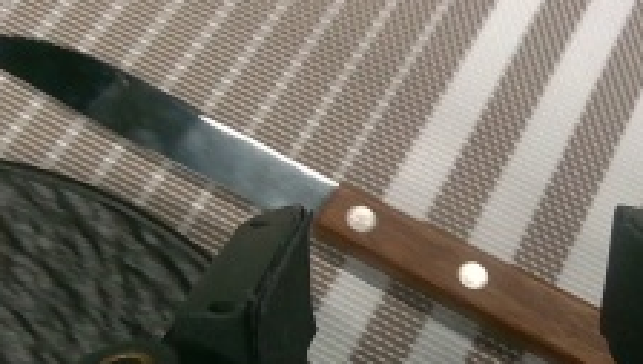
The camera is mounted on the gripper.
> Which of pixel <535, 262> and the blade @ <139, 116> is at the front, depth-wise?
pixel <535, 262>
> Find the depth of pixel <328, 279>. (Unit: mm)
roughly 143 millimetres
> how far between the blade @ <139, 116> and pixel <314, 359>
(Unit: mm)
roughly 75 millimetres
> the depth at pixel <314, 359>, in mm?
roughly 136 millimetres
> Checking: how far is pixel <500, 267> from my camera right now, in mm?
roughly 130 millimetres
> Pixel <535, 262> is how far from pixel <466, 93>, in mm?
roughly 47 millimetres
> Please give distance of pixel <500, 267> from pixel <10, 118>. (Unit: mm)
roughly 125 millimetres
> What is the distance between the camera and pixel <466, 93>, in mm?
roughly 159 millimetres
